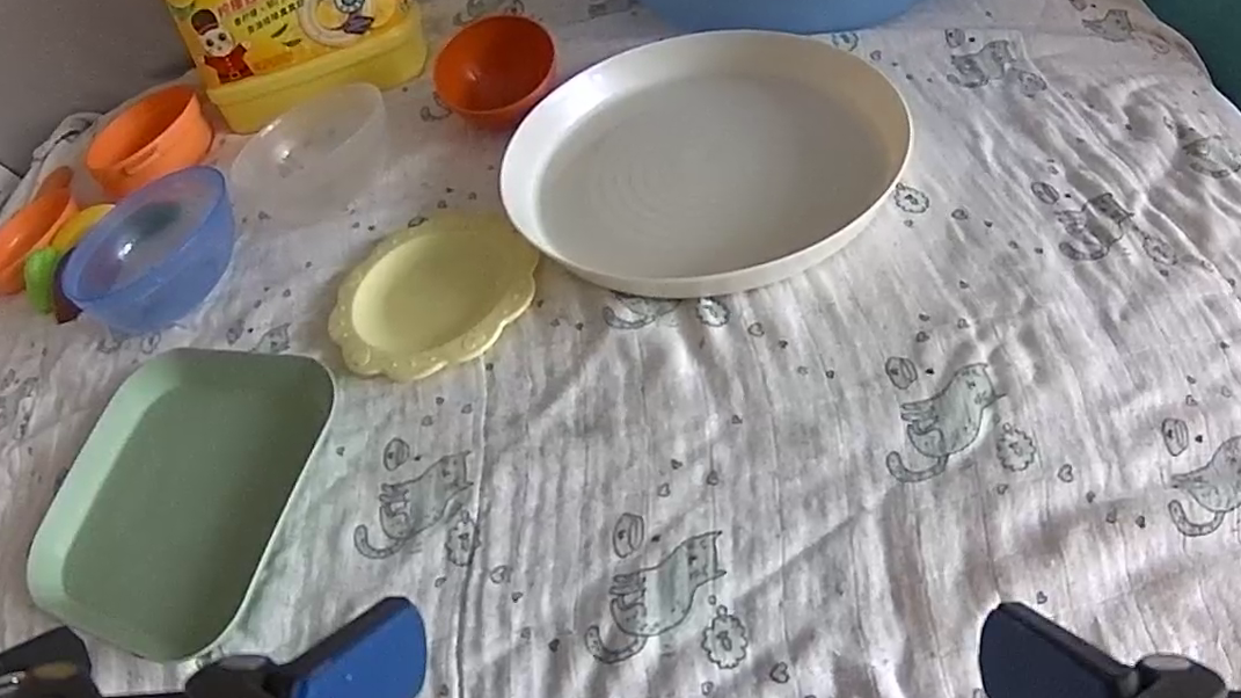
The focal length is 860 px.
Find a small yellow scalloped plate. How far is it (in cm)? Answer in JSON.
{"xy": [432, 297], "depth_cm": 36.9}
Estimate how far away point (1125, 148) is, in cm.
36.9
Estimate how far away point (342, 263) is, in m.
0.392
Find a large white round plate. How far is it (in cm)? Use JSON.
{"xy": [690, 166], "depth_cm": 39.8}
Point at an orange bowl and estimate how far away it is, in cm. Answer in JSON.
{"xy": [130, 166], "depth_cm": 44.1}
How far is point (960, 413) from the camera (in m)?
0.291
